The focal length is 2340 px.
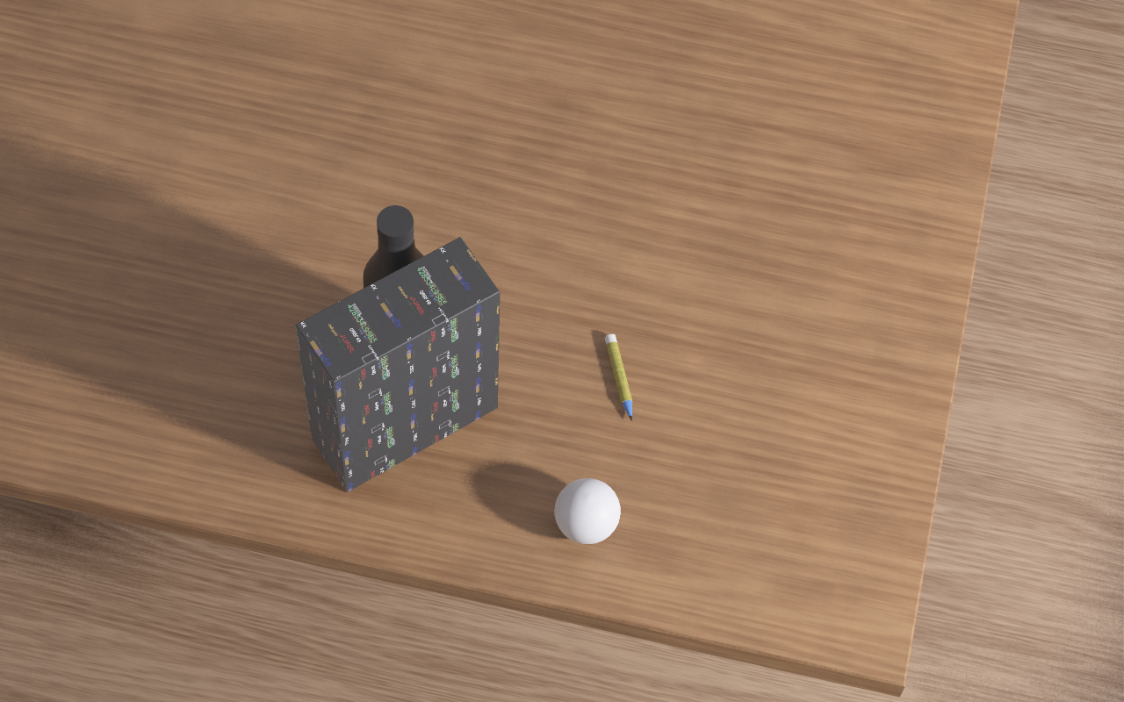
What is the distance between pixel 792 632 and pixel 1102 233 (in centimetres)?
113.4

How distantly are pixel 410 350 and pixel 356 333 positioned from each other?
47 mm

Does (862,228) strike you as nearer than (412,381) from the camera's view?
No

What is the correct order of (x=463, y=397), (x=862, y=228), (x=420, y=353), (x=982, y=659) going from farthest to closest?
(x=982, y=659) > (x=862, y=228) > (x=463, y=397) > (x=420, y=353)

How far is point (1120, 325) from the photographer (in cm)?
288.8

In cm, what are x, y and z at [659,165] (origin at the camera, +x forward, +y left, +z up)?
(221.1, -9.2, 17.5)

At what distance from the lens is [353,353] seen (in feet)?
6.12

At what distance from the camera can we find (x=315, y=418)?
78.74 inches

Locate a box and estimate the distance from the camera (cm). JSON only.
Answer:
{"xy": [401, 363], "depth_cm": 189.9}

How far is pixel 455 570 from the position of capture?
2.02 metres

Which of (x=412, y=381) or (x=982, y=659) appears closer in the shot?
(x=412, y=381)

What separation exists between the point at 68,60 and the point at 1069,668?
1.31 meters

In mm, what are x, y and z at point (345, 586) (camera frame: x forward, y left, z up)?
(2696, 249, -271)

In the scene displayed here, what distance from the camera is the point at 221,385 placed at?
2.09 meters

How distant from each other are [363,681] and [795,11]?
2.978 ft

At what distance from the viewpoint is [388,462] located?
2043 mm

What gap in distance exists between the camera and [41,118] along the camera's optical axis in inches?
87.11

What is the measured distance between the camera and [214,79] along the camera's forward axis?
7.346ft

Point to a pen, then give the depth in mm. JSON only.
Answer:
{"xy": [619, 373], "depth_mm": 2097}
